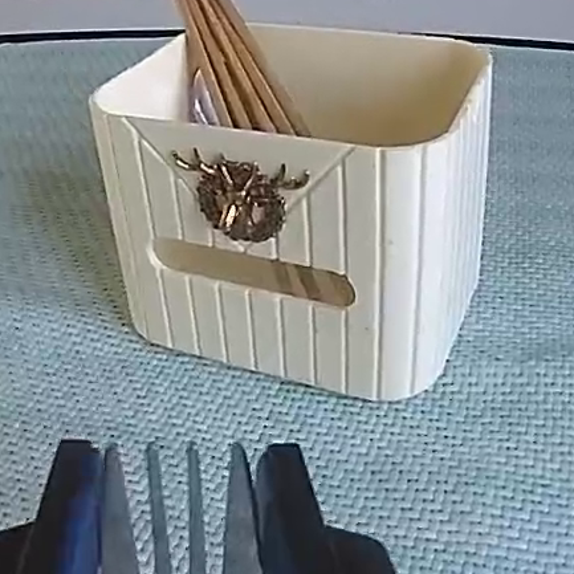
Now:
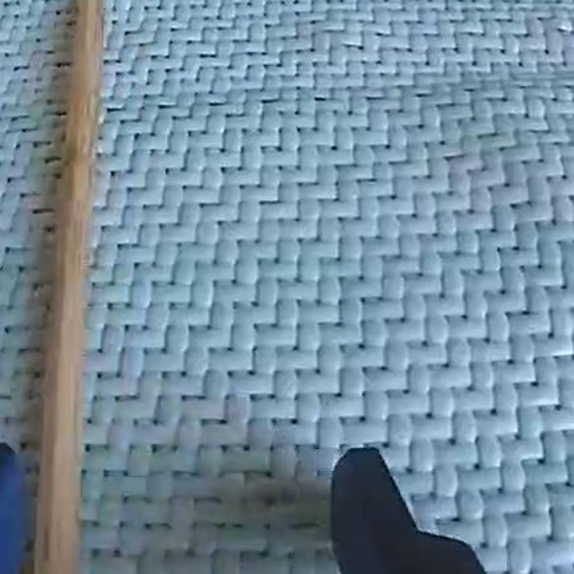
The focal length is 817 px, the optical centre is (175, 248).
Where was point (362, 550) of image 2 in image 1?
on the gripper
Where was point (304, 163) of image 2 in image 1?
out of view
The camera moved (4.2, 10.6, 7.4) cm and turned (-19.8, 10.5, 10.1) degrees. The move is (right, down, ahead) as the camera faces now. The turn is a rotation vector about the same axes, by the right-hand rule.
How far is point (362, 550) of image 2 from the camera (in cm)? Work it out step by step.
In image 1: it moves with the camera, so can't triangulate
Estimated depth ≈ 9.8 cm
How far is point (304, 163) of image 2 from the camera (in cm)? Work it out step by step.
In image 1: out of view, so can't triangulate
Estimated depth ≈ 16.6 cm
